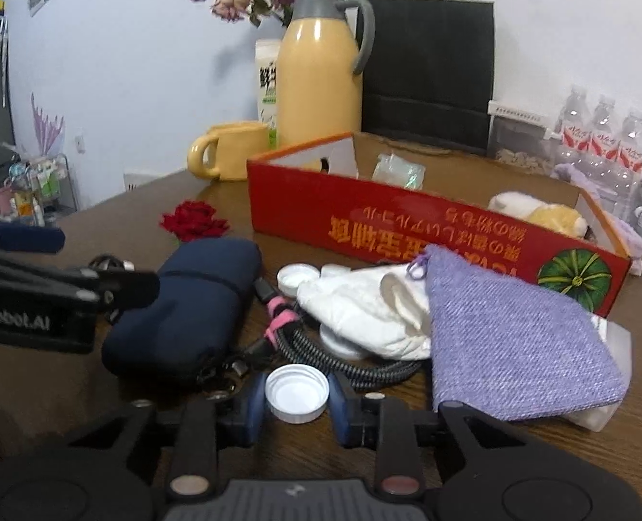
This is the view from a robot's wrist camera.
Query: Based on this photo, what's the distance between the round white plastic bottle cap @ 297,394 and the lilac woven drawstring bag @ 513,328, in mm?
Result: 115 mm
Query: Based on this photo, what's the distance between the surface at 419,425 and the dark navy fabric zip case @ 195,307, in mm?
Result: 143 mm
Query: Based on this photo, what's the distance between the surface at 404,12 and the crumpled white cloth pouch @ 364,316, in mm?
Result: 600 mm
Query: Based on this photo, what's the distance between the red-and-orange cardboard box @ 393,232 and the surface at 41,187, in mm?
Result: 1744 mm
